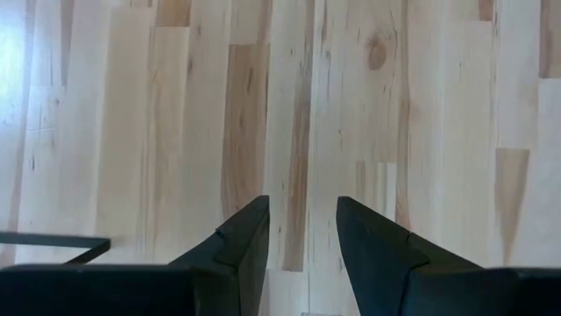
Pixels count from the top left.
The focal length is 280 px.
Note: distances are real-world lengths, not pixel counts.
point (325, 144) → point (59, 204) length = 29.4 cm.
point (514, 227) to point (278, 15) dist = 31.9 cm.
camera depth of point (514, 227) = 27.3 cm.
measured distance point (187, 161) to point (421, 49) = 26.7 cm.
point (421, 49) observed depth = 28.7 cm.
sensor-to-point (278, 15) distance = 29.9 cm.
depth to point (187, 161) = 29.8 cm.
